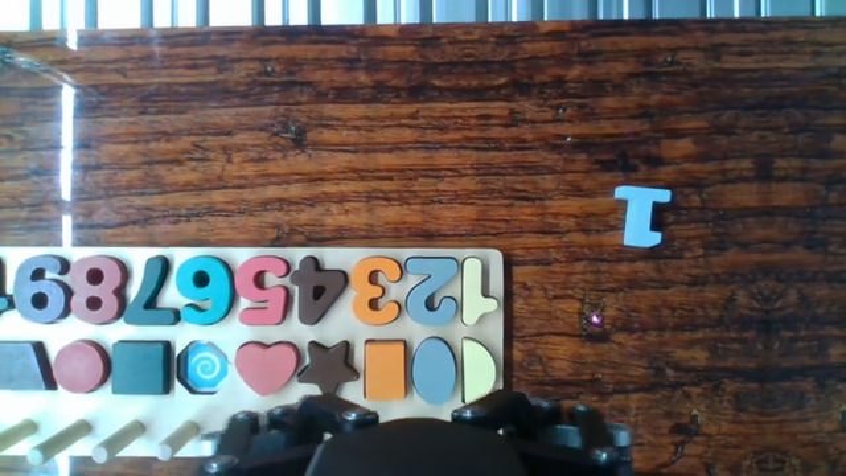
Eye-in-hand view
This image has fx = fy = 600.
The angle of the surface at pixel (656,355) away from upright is 90 degrees.
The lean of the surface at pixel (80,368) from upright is 88 degrees.
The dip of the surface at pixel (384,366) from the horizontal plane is 5 degrees.
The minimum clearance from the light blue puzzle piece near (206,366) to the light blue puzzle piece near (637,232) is 0.289 meters.
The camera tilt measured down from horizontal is 89 degrees.
